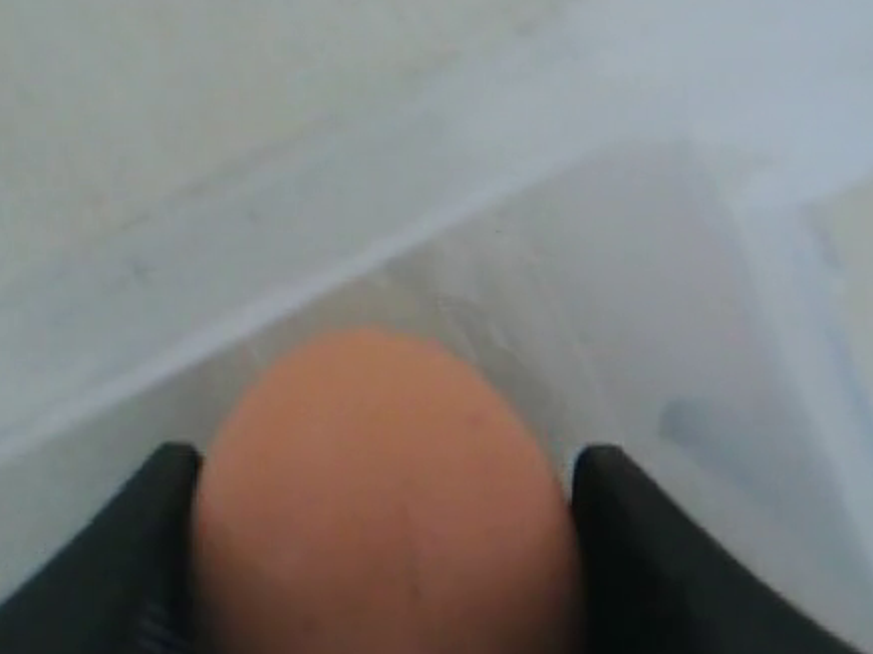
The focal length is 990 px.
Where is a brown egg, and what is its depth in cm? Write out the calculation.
Position in the image: (384, 546)
Opposite edges: (191, 553), (576, 553)
Span in the image = 576 - 191 = 385 px
Physical span ≈ 3.9 cm
Distance from the camera = focal length · physical span / span in the image = 990 · 3.9 / 385 = 10.0 cm
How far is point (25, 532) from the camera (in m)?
0.133
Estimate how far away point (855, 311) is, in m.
0.148
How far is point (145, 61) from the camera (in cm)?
13.3
